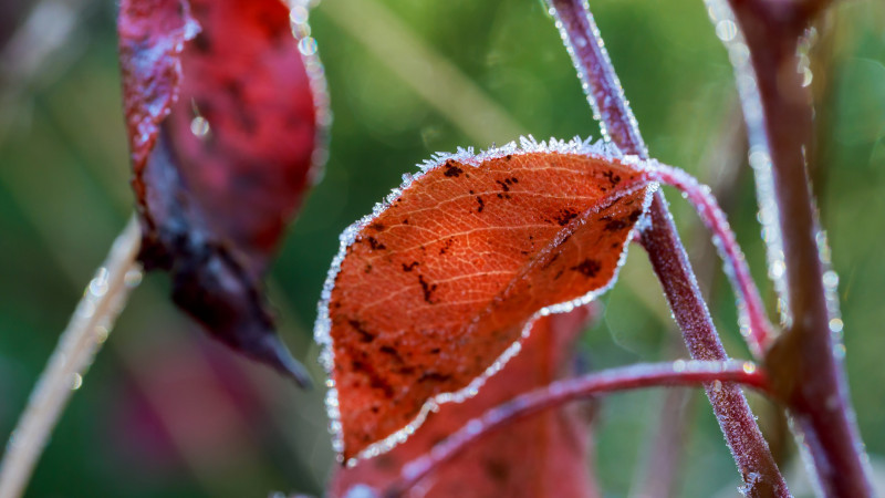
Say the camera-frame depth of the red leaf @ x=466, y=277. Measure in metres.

0.135 metres

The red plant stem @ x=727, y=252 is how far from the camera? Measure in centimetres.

12.7 centimetres

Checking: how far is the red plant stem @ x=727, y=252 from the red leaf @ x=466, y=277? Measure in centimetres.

2.5 centimetres

